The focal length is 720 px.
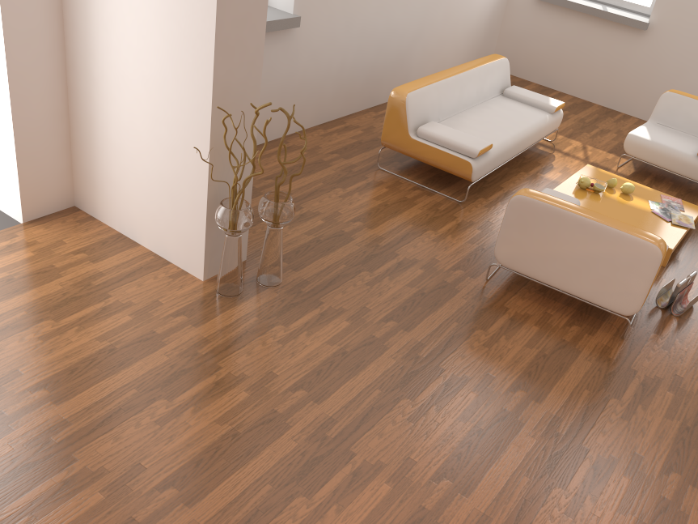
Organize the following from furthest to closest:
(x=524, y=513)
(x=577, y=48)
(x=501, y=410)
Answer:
(x=577, y=48) > (x=501, y=410) > (x=524, y=513)

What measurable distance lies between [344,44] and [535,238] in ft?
9.43

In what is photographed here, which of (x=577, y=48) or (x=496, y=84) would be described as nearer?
(x=496, y=84)

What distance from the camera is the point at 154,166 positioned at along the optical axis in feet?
13.0

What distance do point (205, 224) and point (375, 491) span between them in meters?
1.71

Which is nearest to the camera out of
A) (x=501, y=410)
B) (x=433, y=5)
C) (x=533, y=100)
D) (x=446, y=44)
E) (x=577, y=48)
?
(x=501, y=410)

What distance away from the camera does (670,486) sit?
3.21m

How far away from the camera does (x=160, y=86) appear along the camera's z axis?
369 cm

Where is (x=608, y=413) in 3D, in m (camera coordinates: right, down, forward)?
(1.32, 0.77, 3.59)

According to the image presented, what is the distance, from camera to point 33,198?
4283 millimetres

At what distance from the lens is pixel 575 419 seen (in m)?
3.51

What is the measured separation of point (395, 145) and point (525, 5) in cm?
390

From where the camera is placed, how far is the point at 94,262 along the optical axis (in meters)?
4.06

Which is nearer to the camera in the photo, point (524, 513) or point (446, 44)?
point (524, 513)

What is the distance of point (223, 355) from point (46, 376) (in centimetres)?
79

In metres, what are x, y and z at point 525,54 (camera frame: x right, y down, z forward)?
(2.12, -2.49, 8.59)

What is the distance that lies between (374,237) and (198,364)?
5.63 ft

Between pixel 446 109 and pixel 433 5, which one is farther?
pixel 433 5

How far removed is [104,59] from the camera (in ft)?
12.7

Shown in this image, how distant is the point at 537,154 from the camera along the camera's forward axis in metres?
6.58

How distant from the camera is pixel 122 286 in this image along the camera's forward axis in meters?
3.90

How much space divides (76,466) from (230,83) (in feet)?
6.22

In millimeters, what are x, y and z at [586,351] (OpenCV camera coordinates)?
(1351, 505, 4022)
